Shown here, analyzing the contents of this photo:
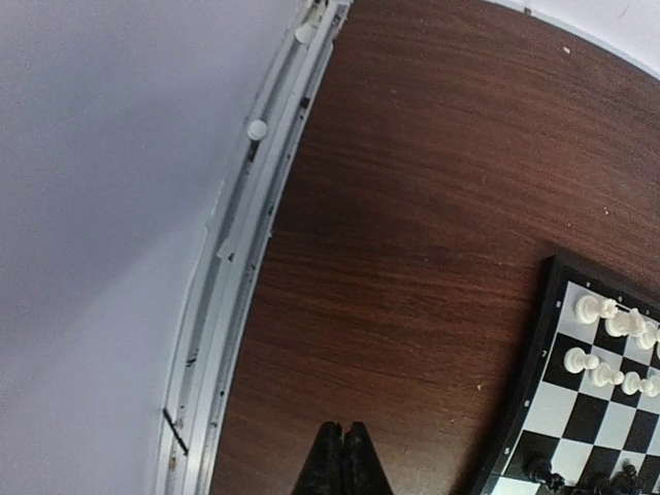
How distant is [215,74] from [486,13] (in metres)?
0.244

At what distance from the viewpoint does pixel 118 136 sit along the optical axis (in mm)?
126

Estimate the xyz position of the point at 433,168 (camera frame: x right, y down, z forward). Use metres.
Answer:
(0.062, -0.059, 0.219)

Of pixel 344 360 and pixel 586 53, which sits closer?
pixel 344 360

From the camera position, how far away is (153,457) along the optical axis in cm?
23.2

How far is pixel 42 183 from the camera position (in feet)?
0.303

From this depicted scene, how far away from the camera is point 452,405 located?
19.4 centimetres

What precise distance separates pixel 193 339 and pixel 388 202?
0.570ft

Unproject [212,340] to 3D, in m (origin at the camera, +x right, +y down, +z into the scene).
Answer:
(-0.090, 0.059, 0.231)

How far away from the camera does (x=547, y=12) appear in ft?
0.820

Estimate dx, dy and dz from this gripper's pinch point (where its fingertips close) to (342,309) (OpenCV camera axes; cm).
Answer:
(0.1, -2.2, 11.3)

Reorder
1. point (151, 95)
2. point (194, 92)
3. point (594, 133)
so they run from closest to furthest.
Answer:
point (151, 95)
point (194, 92)
point (594, 133)

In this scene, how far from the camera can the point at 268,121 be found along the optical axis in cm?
25.6

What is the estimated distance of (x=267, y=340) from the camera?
0.673ft

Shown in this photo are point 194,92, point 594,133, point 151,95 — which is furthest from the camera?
point 594,133

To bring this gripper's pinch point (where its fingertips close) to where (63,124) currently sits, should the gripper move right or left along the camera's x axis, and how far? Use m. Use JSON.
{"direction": "left", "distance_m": 0.104}

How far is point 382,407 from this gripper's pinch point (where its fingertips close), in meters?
0.112

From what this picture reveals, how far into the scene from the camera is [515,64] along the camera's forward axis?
233 mm

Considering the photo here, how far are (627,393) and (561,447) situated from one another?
0.063m

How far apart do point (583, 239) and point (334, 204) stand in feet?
0.587

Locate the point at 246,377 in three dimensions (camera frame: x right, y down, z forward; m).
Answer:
(-0.057, 0.074, 0.202)

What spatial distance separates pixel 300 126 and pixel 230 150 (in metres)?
0.060

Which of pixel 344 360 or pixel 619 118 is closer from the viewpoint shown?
pixel 344 360

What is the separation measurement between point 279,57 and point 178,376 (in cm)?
27.6

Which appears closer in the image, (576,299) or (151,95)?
(151,95)

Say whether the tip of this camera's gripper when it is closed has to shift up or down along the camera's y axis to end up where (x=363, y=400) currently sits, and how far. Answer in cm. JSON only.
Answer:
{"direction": "down", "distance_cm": 3.3}

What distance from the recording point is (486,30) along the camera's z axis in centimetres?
24.0
